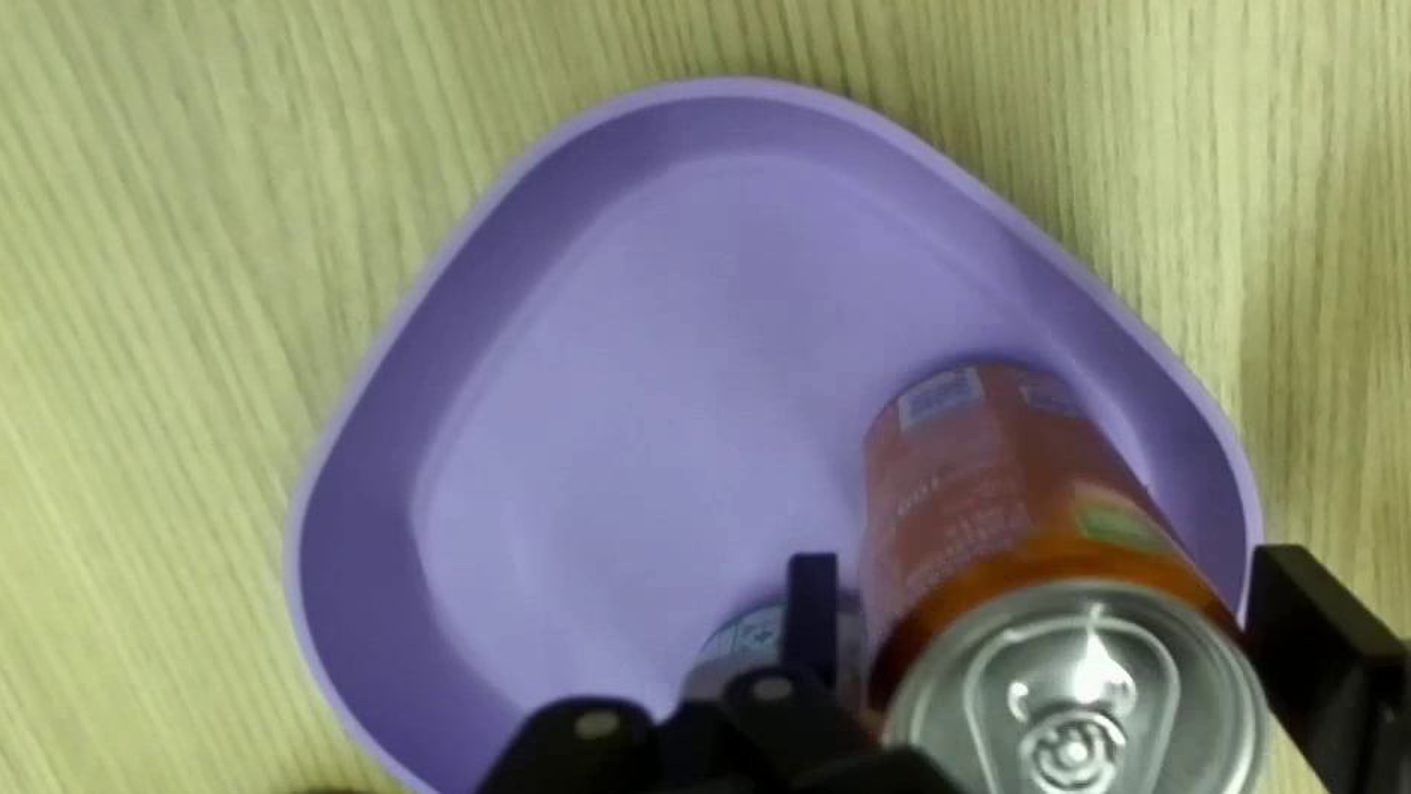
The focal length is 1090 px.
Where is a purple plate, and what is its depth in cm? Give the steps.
Position in the image: (733, 258)
Opposite edges: (289, 518), (1116, 300)
Size in the image = √((1116 - 289)² + (518 - 300)²) = 855 px
Physical size ≈ 17.2 cm
Depth = focal length · physical size / size in the image = 1090 · 17.2 / 855 = 21.9 cm
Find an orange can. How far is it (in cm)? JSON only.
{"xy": [1058, 665], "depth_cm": 14.7}
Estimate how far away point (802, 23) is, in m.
0.219
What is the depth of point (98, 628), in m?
0.273
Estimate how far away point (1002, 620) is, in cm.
14.5
